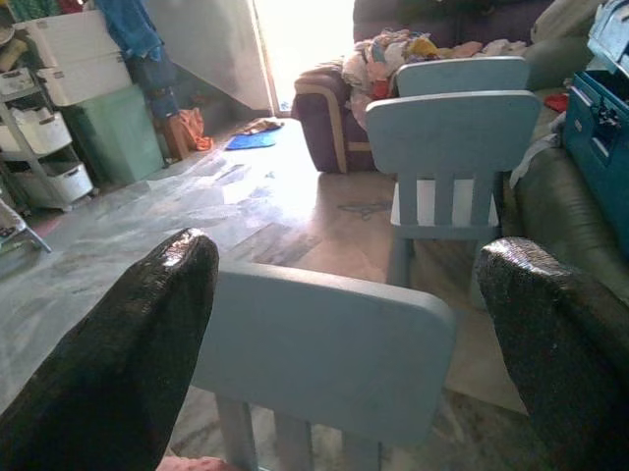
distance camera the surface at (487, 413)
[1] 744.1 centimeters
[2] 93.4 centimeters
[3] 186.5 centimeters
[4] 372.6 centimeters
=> [2] 93.4 centimeters
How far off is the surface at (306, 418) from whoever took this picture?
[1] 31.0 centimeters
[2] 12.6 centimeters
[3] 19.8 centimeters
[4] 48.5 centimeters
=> [4] 48.5 centimeters
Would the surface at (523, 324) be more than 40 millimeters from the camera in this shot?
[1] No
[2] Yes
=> [2] Yes
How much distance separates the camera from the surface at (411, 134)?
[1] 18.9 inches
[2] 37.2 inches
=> [2] 37.2 inches
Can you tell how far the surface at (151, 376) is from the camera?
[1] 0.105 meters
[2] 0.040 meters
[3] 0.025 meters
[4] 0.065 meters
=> [4] 0.065 meters
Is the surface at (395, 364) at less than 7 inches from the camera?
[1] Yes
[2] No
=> [2] No
